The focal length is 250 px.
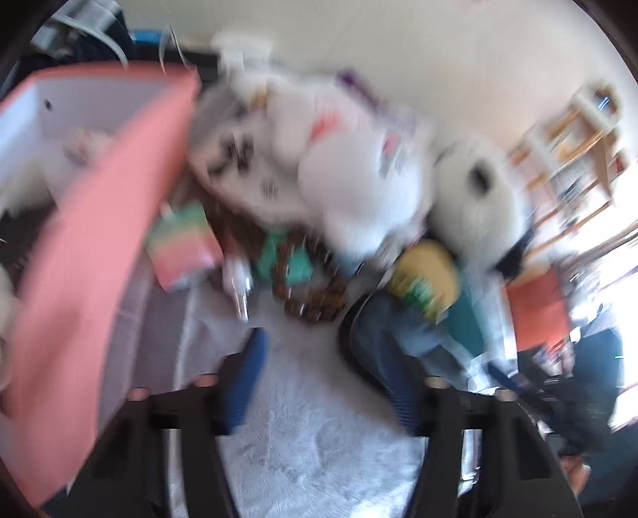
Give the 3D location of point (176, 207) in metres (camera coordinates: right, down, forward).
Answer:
(-0.148, -0.066, 0.219)

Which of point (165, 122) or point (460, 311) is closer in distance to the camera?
point (165, 122)

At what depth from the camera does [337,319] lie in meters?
0.26

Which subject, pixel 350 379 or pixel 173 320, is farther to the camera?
pixel 350 379

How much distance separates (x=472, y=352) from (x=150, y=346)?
41.9 centimetres

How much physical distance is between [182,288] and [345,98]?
0.27 m

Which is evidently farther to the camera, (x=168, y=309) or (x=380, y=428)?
(x=380, y=428)

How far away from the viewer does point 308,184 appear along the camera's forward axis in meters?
0.22

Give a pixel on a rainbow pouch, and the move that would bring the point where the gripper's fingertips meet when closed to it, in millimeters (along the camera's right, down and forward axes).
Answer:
(184, 247), offset (-122, -56, 70)

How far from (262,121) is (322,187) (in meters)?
0.13

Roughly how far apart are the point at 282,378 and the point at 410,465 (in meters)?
0.22

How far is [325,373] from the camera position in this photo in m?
0.23

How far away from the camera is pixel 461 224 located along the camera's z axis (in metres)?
0.30

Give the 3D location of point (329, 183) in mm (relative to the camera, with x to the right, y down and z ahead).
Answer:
(9, -76, 205)

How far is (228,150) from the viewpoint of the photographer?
231 mm

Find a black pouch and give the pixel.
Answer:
[383,339]

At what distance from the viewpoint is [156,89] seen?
0.14 m

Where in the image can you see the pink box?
[80,259]

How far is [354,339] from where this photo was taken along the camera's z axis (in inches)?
9.74

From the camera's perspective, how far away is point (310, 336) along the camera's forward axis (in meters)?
0.24
